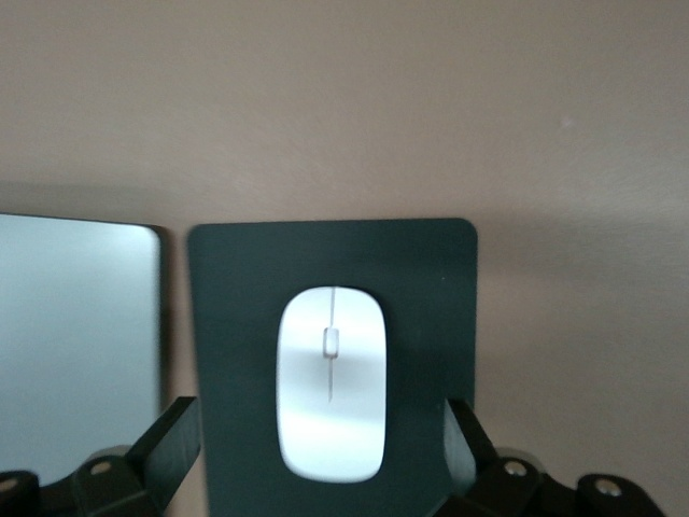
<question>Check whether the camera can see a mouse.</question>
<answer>Yes</answer>
